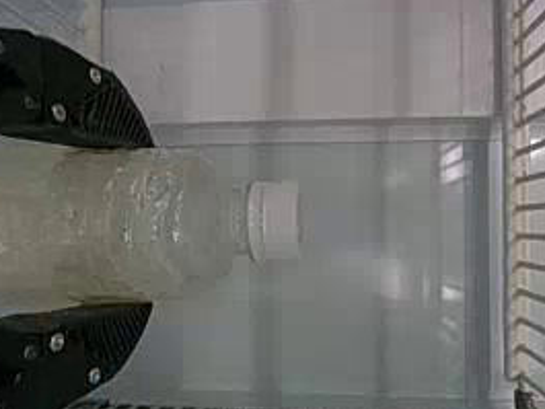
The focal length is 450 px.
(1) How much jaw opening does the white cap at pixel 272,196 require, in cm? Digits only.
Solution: 1.7
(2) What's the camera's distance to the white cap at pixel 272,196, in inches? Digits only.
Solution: 6.4
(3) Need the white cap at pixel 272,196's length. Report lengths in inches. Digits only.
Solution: 1.1
